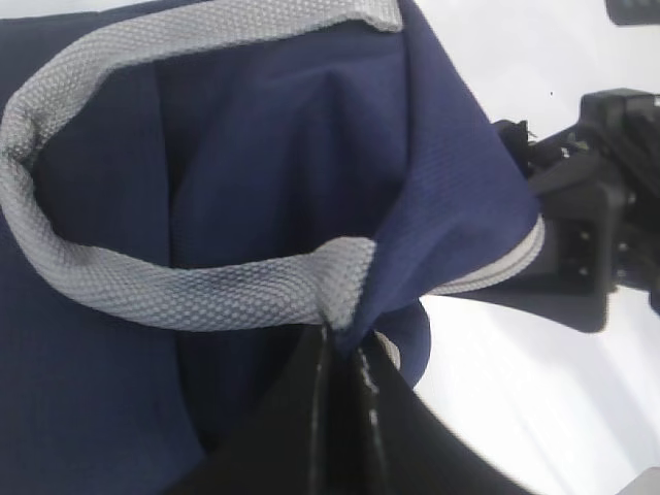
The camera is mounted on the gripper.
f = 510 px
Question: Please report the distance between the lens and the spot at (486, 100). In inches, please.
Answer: Maybe 20.7in.

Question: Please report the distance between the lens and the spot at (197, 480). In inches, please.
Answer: Maybe 2.5in.

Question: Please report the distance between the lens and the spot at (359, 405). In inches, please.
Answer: Maybe 3.4in.

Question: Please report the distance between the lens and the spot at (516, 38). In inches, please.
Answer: Maybe 22.7in.

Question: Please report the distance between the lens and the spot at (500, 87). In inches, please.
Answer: Maybe 21.3in.

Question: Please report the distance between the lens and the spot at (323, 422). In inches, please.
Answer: Maybe 3.3in.

